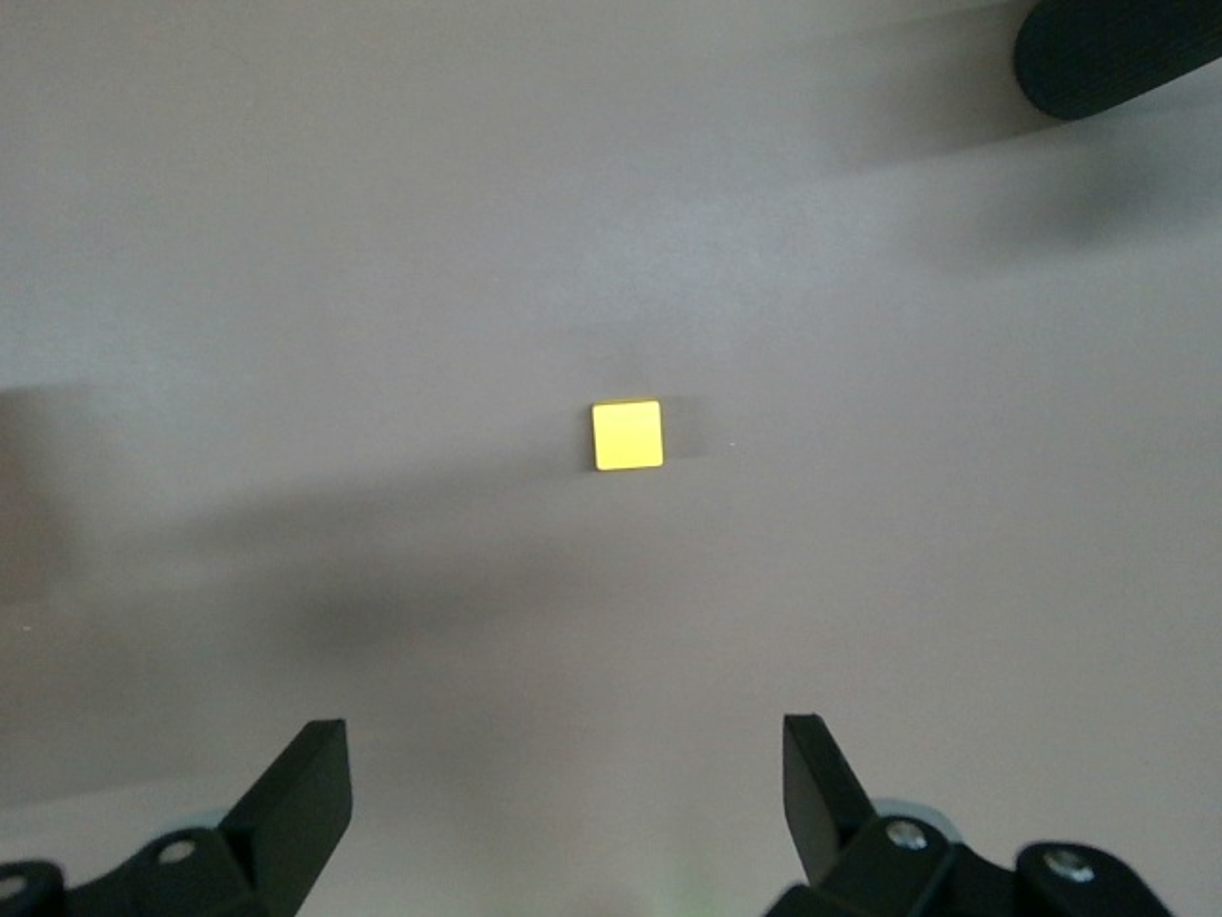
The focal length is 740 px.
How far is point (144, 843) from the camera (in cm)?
65.4
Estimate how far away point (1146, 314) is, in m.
0.60
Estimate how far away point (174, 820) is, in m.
0.65
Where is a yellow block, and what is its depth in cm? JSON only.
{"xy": [625, 425], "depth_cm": 57.7}
